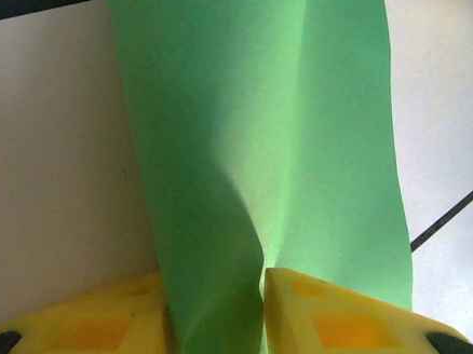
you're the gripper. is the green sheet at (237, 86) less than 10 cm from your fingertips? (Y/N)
Y
